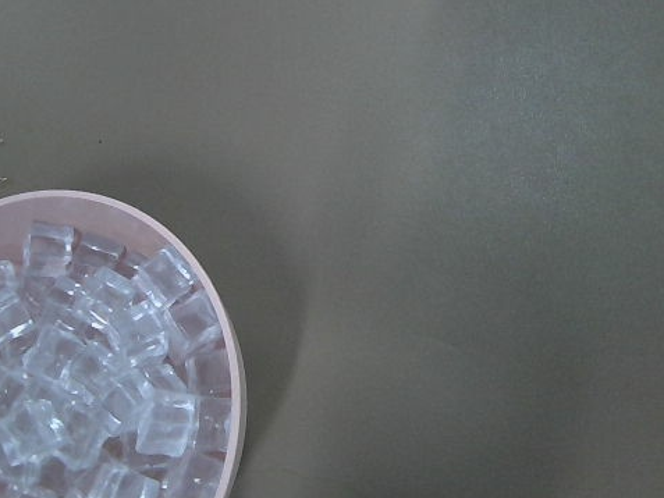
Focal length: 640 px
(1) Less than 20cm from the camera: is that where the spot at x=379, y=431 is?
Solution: No
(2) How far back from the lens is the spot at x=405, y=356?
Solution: About 34.9cm
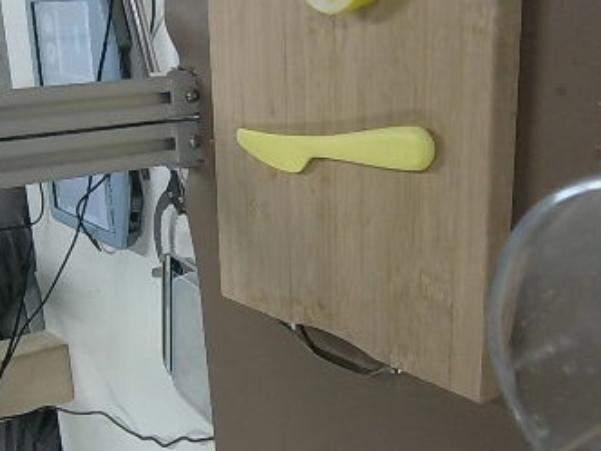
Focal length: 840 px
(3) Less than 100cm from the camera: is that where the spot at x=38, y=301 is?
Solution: No
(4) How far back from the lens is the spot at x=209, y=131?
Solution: About 60.4cm
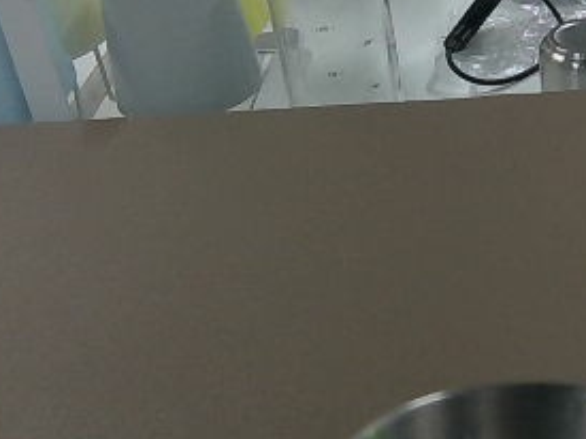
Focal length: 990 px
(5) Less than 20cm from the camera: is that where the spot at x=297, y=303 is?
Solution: No
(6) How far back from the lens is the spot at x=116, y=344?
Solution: About 34.0cm
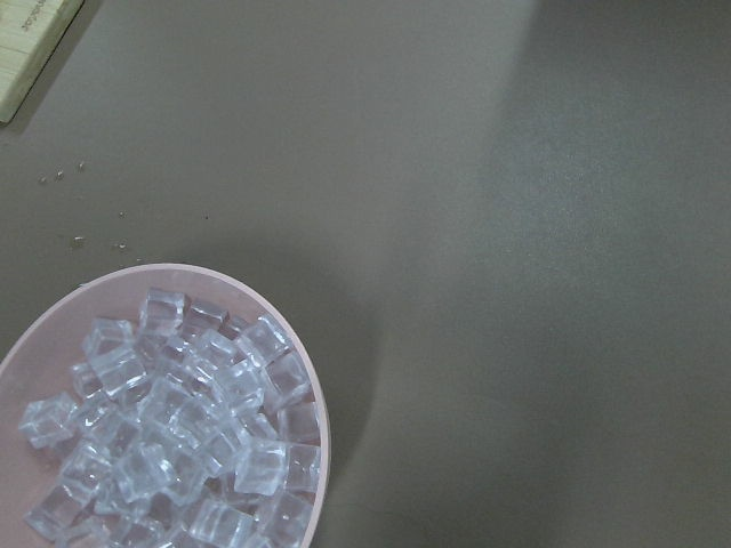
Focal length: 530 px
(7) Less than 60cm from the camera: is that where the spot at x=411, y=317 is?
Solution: Yes
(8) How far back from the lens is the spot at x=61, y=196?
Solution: About 44.3cm
